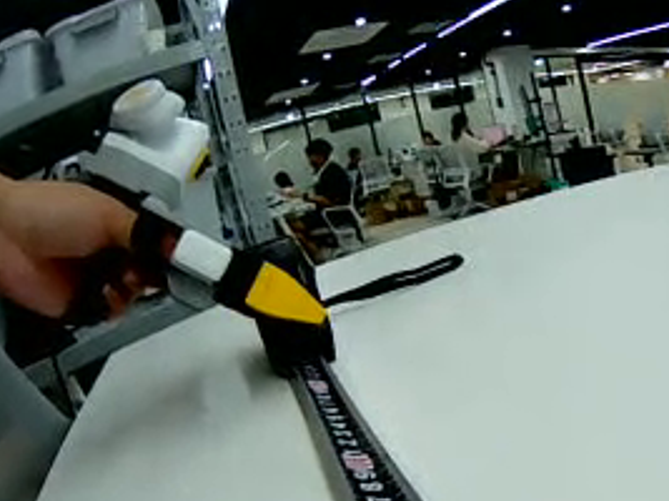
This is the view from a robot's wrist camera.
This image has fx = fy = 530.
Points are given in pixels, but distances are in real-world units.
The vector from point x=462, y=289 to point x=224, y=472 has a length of 249 millimeters.
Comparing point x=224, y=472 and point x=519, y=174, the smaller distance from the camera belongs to point x=224, y=472.
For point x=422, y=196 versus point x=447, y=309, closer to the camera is point x=447, y=309.
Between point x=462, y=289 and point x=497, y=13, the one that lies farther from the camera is point x=497, y=13.
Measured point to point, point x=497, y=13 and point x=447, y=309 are 6278 millimeters apart.
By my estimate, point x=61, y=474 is 306 millimeters from the camera.
